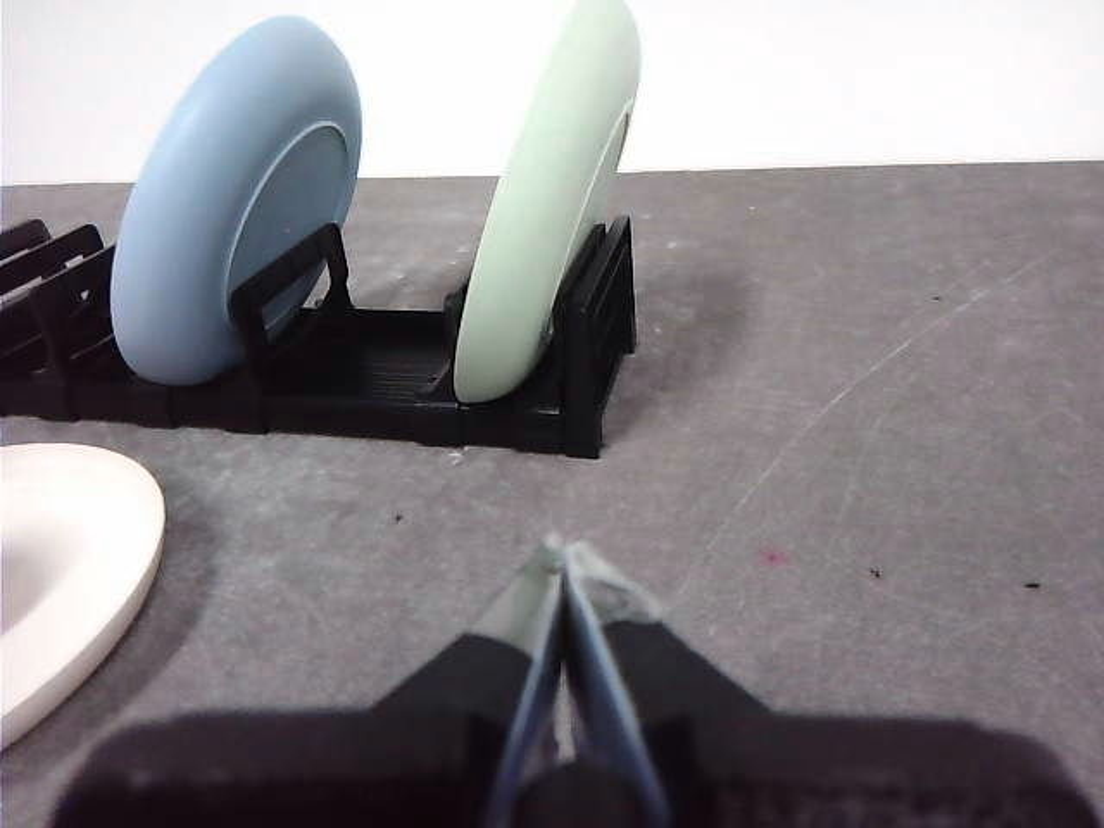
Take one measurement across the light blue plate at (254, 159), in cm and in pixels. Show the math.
Real size ≈ 18.0 cm
Opposite edges: (120, 353), (339, 53)
Size in pixels = sqrt((339 - 120)^2 + (353 - 53)^2) = 371 px
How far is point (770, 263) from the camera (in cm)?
54.3
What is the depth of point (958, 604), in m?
0.275
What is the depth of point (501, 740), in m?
0.071
